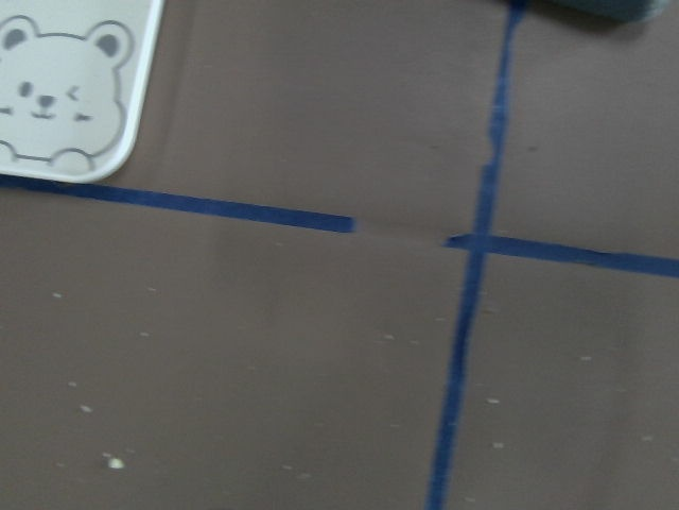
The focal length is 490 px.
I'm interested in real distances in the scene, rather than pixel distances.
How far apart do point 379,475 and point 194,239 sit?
176 millimetres

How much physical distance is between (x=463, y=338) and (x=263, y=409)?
0.123m

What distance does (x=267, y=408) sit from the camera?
28.7 centimetres

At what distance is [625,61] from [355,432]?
26.4 cm

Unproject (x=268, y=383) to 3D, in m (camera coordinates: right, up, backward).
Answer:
(-0.042, -0.076, -0.288)

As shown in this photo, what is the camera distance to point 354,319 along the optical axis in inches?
11.23

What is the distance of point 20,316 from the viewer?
31.6 cm

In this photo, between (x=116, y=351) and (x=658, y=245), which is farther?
(x=116, y=351)

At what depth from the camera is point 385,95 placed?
298 millimetres

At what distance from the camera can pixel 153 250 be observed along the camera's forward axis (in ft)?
1.006

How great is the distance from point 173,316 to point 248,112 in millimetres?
135

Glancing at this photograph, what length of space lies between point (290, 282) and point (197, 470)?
12.3 cm

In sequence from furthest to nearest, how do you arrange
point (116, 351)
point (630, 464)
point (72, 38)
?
point (72, 38)
point (116, 351)
point (630, 464)

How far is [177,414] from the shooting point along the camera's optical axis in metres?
0.294

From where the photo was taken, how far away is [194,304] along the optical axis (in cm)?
29.9

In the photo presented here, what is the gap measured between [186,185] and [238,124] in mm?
50

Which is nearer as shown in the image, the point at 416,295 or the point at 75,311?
the point at 416,295

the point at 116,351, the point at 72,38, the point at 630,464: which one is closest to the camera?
the point at 630,464

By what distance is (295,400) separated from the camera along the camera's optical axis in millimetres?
285

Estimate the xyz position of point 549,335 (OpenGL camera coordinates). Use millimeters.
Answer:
(115, -45, -270)

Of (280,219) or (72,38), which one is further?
(72,38)

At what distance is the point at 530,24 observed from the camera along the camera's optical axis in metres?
0.294

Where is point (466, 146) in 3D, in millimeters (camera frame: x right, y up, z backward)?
(73, 63, -286)
